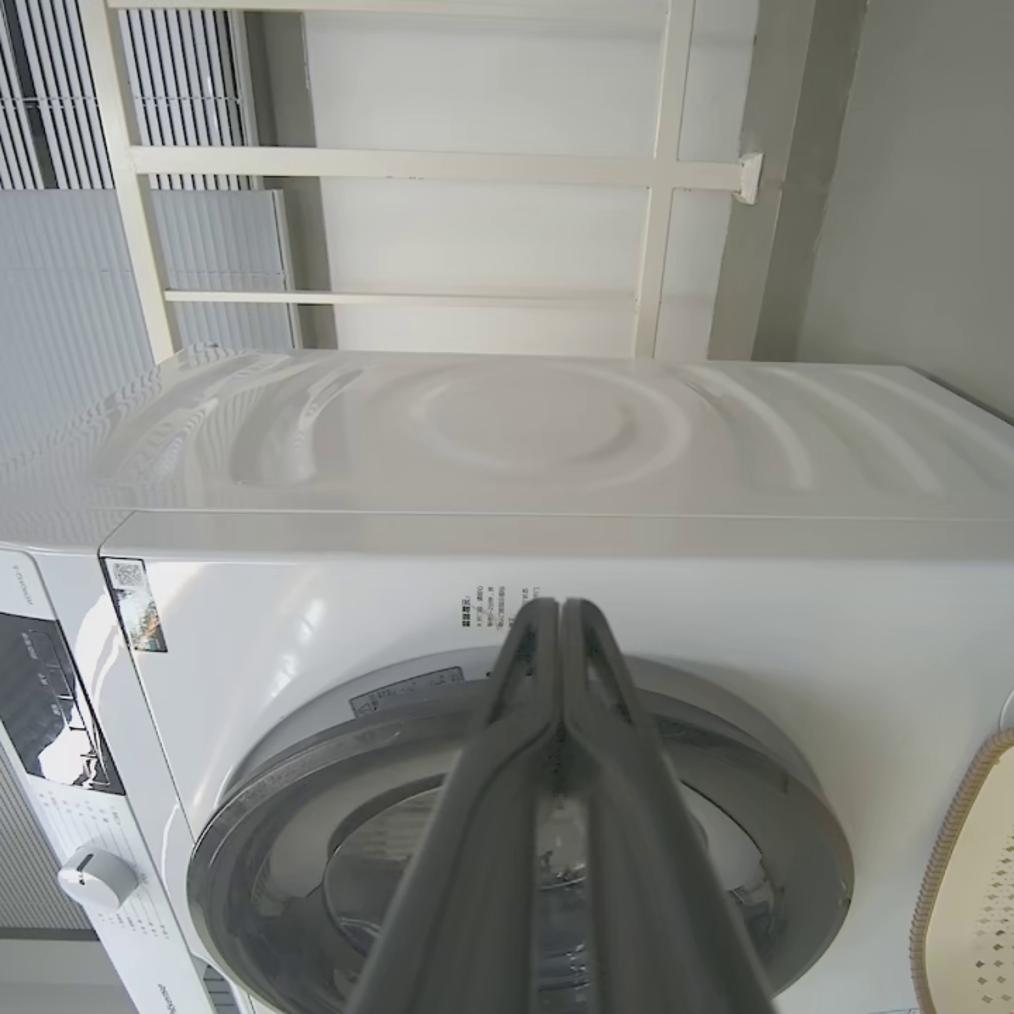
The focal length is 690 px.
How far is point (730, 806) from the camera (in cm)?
41.0
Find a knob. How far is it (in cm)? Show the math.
Pixel: (96, 876)
Endpoints: (72, 856), (124, 901)
Span in pixels = √((124 - 72)² + (901 - 856)²) = 69 px
Real span ≈ 4.7 cm
Distance from the camera = focal length · real span / span in pixels = 690 · 4.7 / 69 = 47.0 cm
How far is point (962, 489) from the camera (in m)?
0.449
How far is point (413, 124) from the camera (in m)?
0.989
